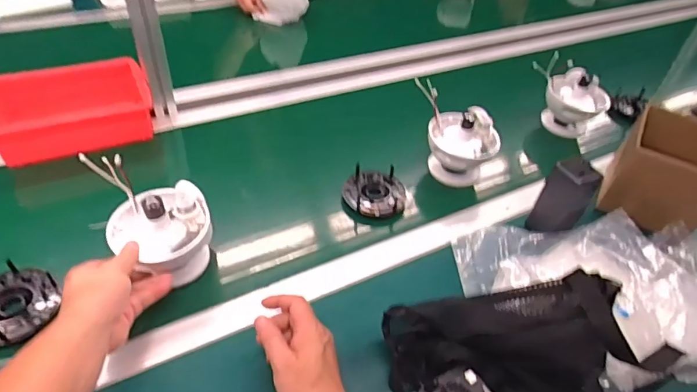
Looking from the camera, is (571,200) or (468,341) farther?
(571,200)

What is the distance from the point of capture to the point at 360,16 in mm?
1490

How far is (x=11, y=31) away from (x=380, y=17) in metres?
1.024

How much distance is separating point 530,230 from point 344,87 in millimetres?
490

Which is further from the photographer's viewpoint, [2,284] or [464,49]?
[464,49]

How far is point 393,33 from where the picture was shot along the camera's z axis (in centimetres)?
153.2

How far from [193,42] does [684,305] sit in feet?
4.455

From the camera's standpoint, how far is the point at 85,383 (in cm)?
39.7

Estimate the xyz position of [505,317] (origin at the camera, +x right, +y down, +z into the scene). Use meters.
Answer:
(0.172, 0.133, 0.498)

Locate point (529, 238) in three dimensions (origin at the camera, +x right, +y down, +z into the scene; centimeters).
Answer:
(26.6, 6.2, 66.9)

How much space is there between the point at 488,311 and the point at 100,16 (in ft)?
3.992

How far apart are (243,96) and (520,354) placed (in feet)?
2.335

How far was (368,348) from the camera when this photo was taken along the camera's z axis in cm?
57.5

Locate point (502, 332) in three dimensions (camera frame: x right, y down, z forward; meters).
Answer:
(0.169, 0.150, 0.498)

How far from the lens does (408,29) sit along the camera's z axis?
1523 millimetres

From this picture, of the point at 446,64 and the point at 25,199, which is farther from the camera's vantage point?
the point at 446,64

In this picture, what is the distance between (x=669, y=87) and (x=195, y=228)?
1.780 m

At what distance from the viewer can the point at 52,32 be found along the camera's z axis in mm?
1173

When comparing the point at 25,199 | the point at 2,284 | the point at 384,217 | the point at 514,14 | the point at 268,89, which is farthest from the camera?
the point at 514,14

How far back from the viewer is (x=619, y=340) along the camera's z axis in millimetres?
497

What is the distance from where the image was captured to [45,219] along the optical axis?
2.618 ft

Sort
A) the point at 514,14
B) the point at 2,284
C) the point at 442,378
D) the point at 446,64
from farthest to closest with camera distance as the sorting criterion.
the point at 514,14, the point at 446,64, the point at 2,284, the point at 442,378

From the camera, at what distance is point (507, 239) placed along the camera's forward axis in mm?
668
